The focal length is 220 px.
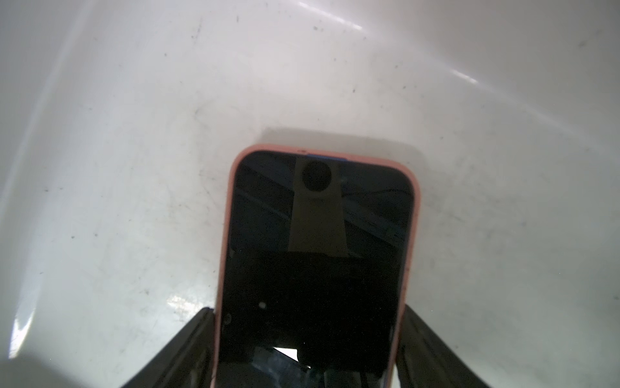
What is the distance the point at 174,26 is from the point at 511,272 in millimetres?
172

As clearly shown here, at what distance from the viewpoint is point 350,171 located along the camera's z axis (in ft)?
0.268

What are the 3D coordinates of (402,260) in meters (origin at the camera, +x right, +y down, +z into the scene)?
(0.038, 0.024, 0.083)

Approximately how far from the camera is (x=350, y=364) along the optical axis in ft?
0.277

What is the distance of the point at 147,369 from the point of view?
0.200 feet

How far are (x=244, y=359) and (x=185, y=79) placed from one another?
0.357ft

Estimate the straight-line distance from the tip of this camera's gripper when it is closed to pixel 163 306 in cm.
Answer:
6.6

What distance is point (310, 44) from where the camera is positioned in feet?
0.286

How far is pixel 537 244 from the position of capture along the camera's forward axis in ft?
0.298

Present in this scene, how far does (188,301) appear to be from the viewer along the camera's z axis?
9.9 centimetres

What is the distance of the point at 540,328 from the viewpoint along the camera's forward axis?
0.094 metres

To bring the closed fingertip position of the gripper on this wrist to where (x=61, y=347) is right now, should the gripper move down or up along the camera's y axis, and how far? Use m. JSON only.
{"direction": "down", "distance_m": 0.018}

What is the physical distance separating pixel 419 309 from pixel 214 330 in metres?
0.087

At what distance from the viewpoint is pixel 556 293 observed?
9.2 centimetres

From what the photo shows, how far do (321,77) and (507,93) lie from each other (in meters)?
0.073

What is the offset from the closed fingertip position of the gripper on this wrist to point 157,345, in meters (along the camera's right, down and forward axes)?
(-0.070, 0.016, 0.007)

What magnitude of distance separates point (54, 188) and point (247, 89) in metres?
0.097

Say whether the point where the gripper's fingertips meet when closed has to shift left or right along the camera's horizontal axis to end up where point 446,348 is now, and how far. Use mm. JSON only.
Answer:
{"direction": "right", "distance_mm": 45}

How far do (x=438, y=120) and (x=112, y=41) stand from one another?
0.139 metres

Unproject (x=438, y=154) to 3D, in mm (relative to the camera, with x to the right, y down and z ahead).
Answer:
(56, -15, 89)

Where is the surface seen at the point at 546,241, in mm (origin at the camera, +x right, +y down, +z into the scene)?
(102, 19, 91)

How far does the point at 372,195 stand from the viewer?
0.082 m
